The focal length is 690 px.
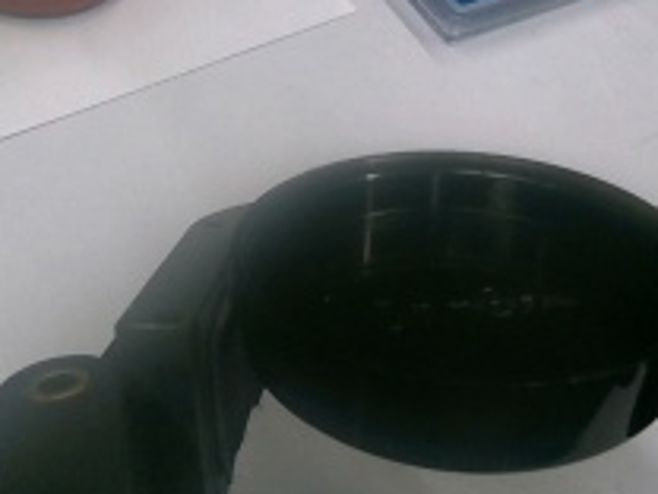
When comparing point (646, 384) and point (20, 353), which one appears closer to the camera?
point (646, 384)

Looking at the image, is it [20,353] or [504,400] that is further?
[20,353]

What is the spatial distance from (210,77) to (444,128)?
2.49 inches

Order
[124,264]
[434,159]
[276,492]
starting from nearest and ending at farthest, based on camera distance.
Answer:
[434,159]
[276,492]
[124,264]

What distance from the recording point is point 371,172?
0.354 feet

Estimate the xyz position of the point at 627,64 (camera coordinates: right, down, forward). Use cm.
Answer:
(9.4, -5.7, 20.7)

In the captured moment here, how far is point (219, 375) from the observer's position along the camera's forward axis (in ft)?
0.258

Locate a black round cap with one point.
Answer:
(460,308)

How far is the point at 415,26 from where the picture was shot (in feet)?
0.666

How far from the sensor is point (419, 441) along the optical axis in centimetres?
7.3

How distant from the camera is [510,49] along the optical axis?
203 mm

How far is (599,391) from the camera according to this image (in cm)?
7.0

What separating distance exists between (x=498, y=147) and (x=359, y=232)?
88mm

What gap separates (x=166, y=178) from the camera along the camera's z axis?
0.165m

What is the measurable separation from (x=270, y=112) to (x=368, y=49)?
0.038 m

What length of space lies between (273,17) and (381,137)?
5.0 centimetres

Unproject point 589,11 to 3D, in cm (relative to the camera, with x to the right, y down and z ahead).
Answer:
(8.6, -7.8, 21.8)

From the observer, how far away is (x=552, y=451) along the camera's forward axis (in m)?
0.073
